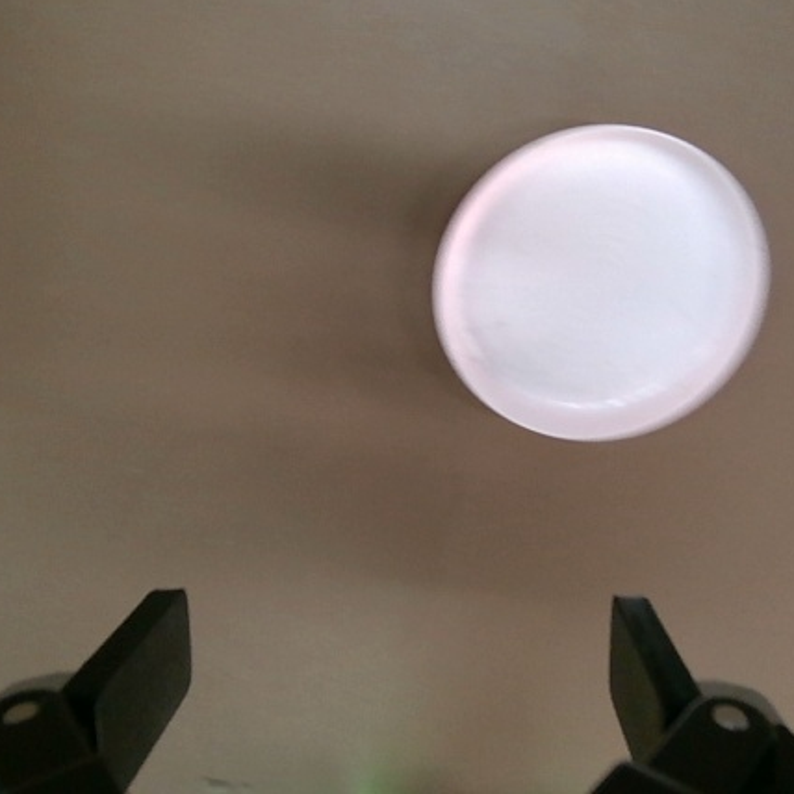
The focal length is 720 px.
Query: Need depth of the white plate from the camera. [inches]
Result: approx. 16.7 inches
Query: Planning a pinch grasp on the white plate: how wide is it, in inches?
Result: approx. 7.4 inches
